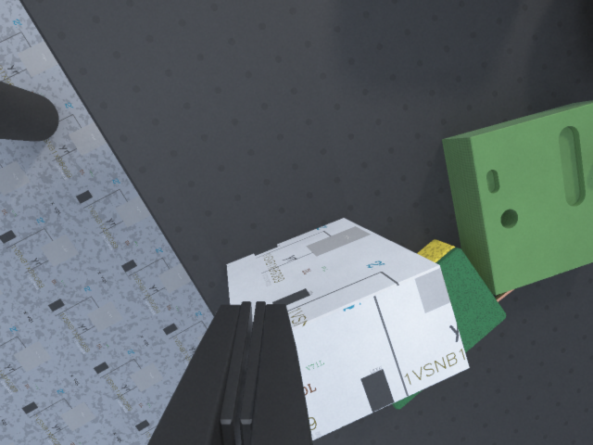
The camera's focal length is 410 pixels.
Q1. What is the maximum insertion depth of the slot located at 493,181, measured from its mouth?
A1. approximately 0.005 meters

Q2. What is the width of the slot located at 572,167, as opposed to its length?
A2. approximately 0.016 meters

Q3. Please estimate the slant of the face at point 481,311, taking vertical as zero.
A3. approximately 90°

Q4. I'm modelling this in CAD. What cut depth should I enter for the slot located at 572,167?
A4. approximately 0.005 meters

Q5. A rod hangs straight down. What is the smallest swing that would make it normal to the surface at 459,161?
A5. approximately 90°

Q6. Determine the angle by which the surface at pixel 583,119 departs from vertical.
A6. approximately 90°

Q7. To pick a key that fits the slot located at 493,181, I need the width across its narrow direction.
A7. approximately 0.009 meters

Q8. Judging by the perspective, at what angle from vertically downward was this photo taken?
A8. approximately 14°

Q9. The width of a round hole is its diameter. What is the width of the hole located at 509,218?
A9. approximately 0.013 meters

